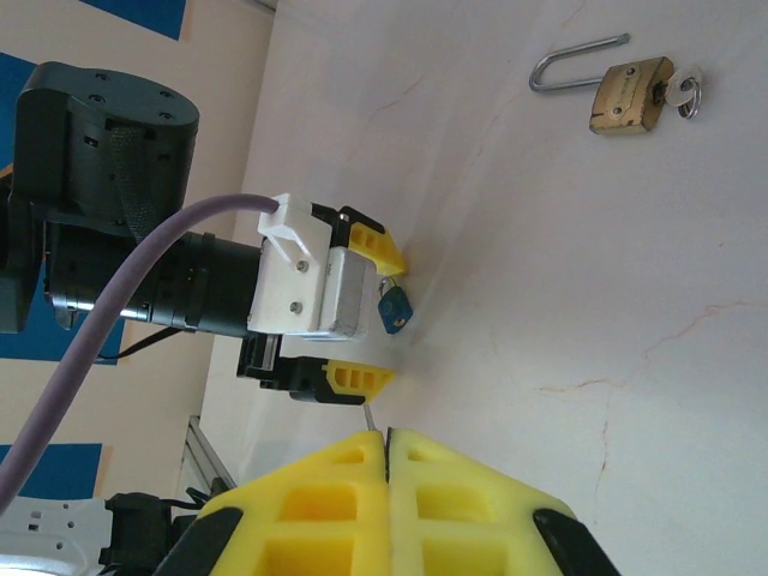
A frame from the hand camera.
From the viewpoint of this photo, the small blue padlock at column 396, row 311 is 32.4 cm away.
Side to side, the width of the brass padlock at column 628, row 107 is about 2.8 cm.
